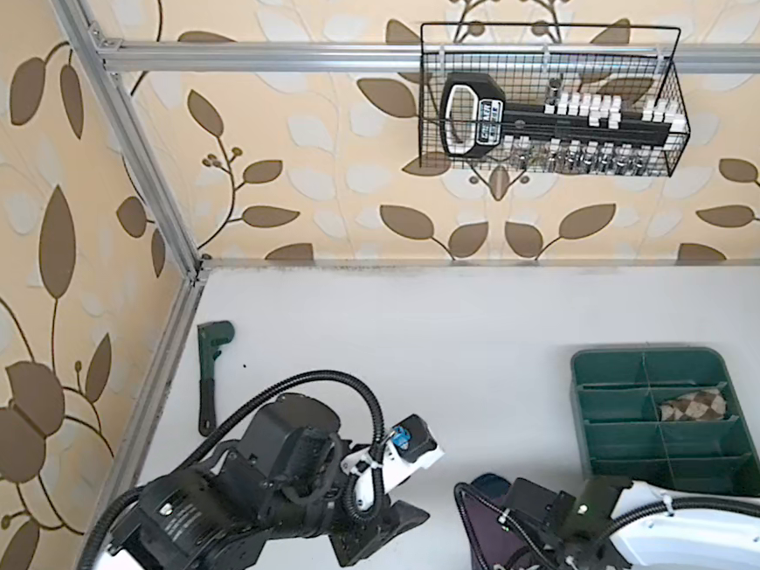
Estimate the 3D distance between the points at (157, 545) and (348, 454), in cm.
19.5
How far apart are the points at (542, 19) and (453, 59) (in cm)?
13.6
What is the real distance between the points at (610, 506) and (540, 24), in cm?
67.3
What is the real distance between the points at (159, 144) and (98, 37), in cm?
19.2
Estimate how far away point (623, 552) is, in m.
0.59
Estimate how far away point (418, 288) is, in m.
1.21
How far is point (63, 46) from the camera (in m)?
0.89
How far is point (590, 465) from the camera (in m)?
0.87
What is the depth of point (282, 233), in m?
1.22
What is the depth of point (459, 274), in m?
1.22
